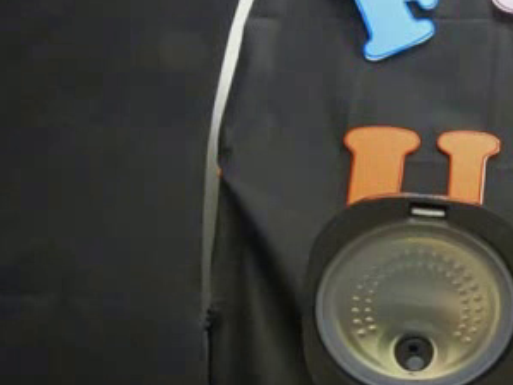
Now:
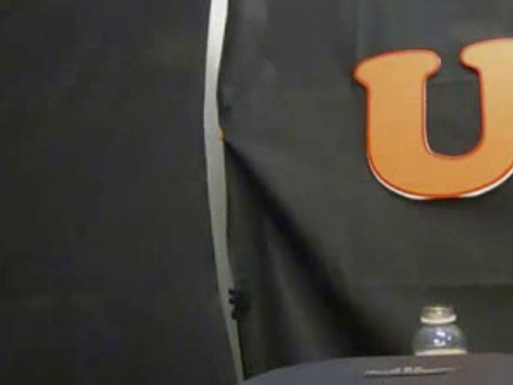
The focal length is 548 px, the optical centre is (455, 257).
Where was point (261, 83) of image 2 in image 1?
[260, 131]
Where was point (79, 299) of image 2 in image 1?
[77, 304]
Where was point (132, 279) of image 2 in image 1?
[125, 291]
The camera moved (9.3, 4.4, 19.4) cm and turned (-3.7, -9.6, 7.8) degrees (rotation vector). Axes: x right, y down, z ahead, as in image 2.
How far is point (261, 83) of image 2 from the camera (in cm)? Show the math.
Same point in image 1: (260, 131)
Lens distortion: too large to triangulate
Estimated depth ≈ 96.7 cm
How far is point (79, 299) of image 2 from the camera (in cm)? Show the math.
Same point in image 1: (77, 304)
Lens distortion: too large to triangulate
Estimated depth ≈ 76.6 cm
